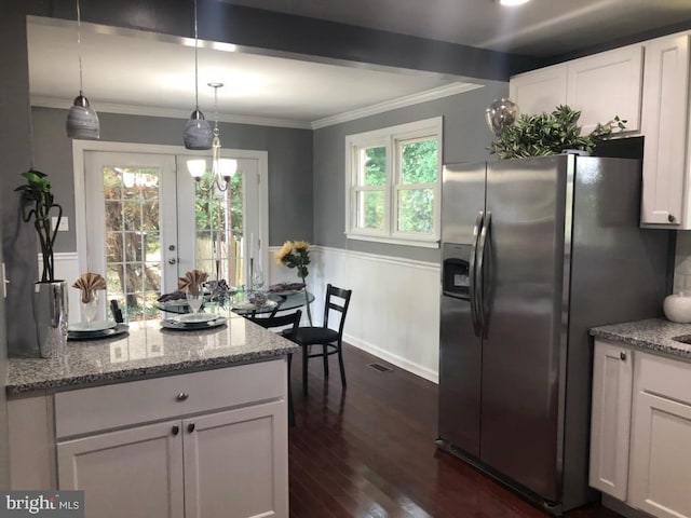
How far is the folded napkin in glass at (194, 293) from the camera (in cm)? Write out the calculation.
Opposite edges: (199, 269), (190, 311)
Physical size ~ 20.9 cm
Apparent size = sqrt((199 - 190)**2 + (311 - 269)**2) = 43 px
Focal length ~ 550 px
Depth = focal length * physical size / apparent size = 550 * 20.9 / 43 = 267.3 cm
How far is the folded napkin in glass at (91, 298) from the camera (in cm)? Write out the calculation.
Opposite edges: (82, 273), (97, 320)
Physical size ~ 21.9 cm
Apparent size = sqrt((97 - 82)**2 + (320 - 273)**2) = 49 px
Depth = focal length * physical size / apparent size = 550 * 21.9 / 49 = 245.8 cm
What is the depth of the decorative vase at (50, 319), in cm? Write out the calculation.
Opposite edges: (50, 281), (50, 357)
Physical size ~ 30.0 cm
Apparent size = 357 - 281 = 76 px
Depth = focal length * physical size / apparent size = 550 * 30.0 / 76 = 217.1 cm
